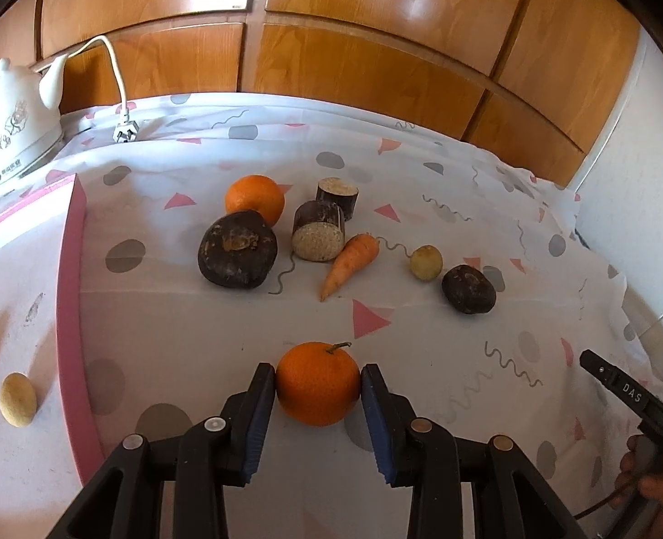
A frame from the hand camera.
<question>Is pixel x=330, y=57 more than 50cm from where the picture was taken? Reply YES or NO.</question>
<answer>NO</answer>
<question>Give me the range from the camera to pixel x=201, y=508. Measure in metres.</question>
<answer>0.037m</answer>
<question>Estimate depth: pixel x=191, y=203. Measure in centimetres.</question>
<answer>19.6cm</answer>
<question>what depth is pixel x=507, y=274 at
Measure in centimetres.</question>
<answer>24.6cm</answer>
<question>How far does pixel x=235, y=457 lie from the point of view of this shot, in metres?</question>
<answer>0.058m</answer>
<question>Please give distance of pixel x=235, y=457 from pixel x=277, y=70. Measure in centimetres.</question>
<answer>43.1cm</answer>
